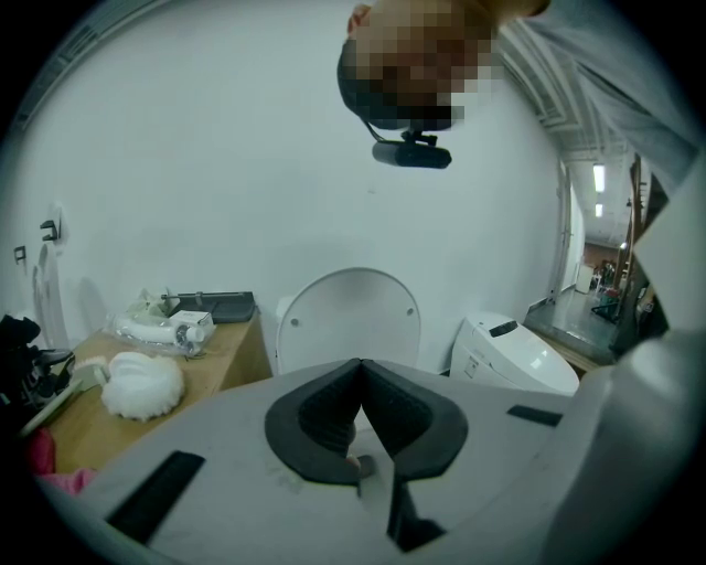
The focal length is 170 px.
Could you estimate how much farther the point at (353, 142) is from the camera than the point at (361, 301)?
~0.091 meters
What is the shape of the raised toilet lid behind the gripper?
Rounded, roughly oval.
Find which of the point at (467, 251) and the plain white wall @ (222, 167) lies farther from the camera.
The point at (467, 251)
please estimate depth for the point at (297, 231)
~0.485 meters
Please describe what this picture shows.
The picture shows a wide-angle view past a gripper with black jaws of a room with white toilet fixtures against a pale wall, a wooden table holding assorted items on the left, and a person with a head-mounted device at the top.
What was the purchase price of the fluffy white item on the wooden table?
The purchase price of the fluffy white item cannot be determined from the photo.
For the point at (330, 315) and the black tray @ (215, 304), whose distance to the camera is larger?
The black tray @ (215, 304)
